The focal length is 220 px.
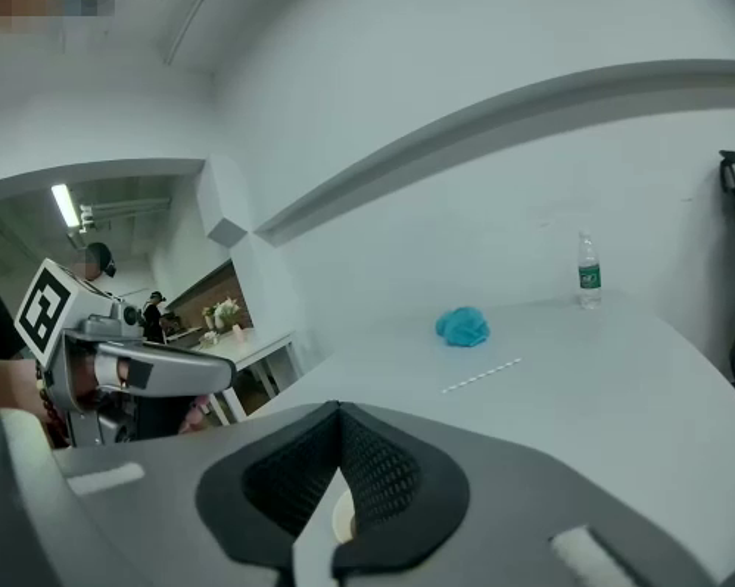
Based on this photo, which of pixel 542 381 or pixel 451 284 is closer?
pixel 542 381

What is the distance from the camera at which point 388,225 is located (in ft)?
3.49

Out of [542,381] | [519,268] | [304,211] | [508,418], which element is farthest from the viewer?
[304,211]

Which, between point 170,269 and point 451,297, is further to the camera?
point 170,269

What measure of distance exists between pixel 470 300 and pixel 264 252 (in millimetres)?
1352

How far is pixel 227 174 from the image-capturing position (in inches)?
51.06

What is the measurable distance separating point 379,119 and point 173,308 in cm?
603.2

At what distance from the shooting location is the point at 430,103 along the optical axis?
685 millimetres

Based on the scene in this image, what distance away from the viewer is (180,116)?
1063 mm

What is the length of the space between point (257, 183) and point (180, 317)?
4.70 metres

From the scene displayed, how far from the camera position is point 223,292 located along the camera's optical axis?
239.8cm

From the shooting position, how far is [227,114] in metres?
1.24

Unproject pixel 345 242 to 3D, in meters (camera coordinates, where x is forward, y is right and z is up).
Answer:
(1.217, -0.120, 0.288)

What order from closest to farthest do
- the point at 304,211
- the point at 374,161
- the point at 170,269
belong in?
1. the point at 374,161
2. the point at 304,211
3. the point at 170,269

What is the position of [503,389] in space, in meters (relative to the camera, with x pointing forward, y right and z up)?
(0.384, 0.266, -0.183)

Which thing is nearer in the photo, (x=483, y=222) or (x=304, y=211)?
(x=483, y=222)

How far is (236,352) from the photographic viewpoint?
1.15 m

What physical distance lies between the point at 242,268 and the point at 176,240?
2.32 meters

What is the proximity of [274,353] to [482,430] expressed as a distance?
66.99 inches

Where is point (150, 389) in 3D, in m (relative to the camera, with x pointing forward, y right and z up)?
(0.103, -0.146, -0.066)

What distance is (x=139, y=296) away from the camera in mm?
3954

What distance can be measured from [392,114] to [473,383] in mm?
973

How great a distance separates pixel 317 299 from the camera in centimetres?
146.7
